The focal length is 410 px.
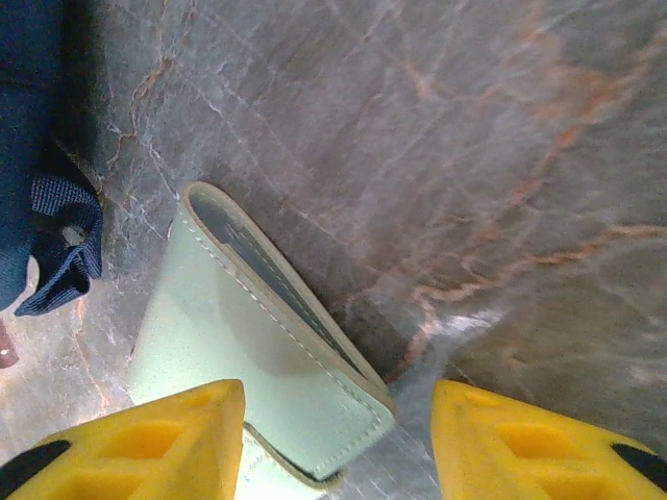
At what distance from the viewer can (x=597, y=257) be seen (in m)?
0.07

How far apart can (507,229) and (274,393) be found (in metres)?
0.07

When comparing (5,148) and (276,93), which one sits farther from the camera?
(5,148)

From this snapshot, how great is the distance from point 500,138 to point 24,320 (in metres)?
0.32

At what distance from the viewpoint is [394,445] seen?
11.1 cm

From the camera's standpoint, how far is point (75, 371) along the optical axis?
24.6 cm

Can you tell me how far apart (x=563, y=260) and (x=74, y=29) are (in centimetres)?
14.5

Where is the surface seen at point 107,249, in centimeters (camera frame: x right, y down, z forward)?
(-9.2, 0.1, 16.2)

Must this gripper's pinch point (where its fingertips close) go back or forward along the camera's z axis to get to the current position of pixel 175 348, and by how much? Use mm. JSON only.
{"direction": "forward", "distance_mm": 27}

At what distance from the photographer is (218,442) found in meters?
0.07

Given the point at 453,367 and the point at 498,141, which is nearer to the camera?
the point at 498,141

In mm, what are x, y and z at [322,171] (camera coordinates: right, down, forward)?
(-3, -17, 90)

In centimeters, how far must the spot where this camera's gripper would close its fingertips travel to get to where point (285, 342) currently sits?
1.8

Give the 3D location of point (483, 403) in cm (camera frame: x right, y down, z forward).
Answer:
(2.8, 3.1, 7.9)

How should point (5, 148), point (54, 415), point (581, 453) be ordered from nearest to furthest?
point (581, 453), point (5, 148), point (54, 415)

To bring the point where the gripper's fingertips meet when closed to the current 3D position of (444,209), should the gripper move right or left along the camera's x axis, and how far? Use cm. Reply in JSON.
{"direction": "right", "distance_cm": 2.0}

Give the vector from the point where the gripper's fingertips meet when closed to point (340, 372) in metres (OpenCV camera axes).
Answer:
(0.000, -0.007, -0.003)

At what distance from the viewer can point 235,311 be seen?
99 millimetres

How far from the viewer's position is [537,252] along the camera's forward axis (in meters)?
0.07

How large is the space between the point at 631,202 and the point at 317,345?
64mm

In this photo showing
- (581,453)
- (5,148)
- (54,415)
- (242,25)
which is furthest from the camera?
(54,415)

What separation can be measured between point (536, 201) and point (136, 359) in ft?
0.45

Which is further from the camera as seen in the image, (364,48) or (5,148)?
(5,148)

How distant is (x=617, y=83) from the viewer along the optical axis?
0.06 m

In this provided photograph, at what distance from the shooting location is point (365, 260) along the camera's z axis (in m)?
0.09

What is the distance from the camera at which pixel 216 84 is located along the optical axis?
9.8 centimetres

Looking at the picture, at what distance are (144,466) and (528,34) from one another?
0.279ft
